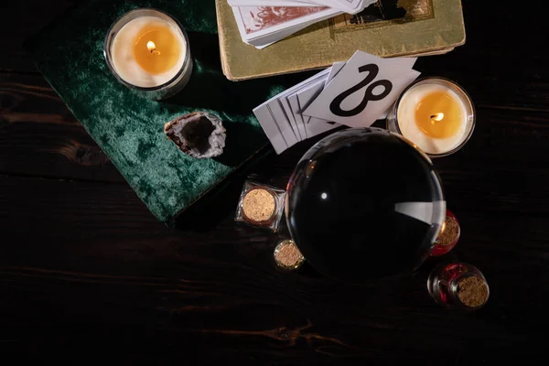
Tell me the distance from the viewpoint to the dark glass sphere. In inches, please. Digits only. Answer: 16.2
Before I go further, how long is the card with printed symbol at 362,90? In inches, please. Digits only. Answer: 4.0
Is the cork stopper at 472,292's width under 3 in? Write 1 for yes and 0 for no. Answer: 1
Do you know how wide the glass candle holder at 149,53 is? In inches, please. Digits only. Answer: 2.8
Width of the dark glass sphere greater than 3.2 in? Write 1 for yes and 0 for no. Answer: 1
